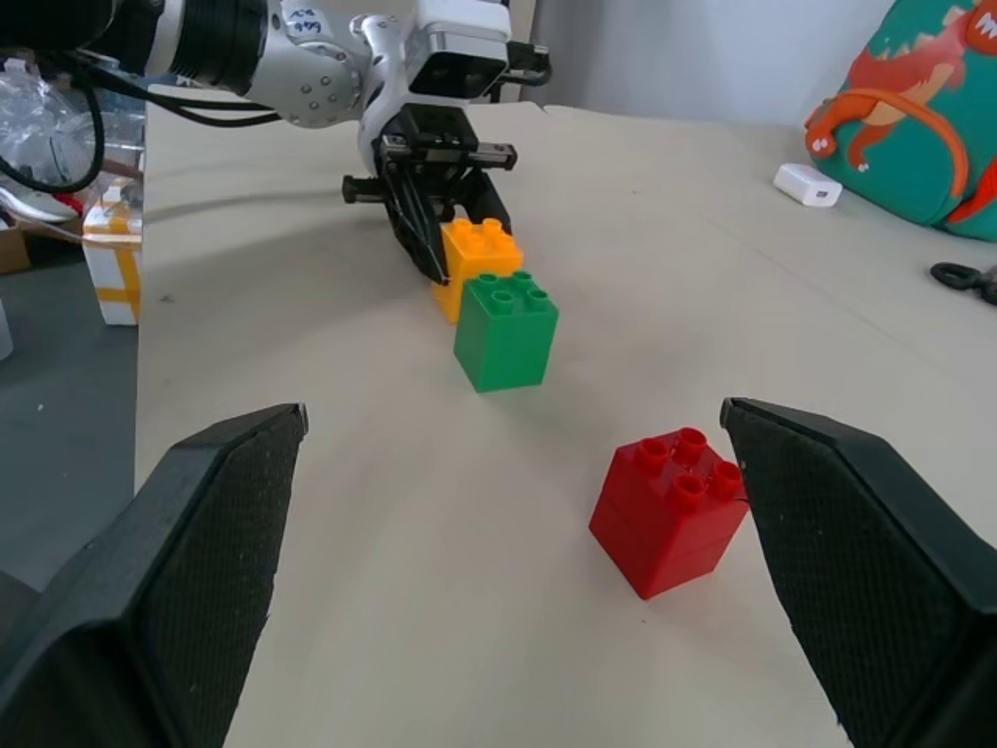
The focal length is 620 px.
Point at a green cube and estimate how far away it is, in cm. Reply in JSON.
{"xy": [507, 323], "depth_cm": 25.0}
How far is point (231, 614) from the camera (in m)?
0.07
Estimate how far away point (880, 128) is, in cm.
60.6
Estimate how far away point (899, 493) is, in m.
0.07
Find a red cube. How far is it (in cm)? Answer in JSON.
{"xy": [673, 502], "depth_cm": 17.9}
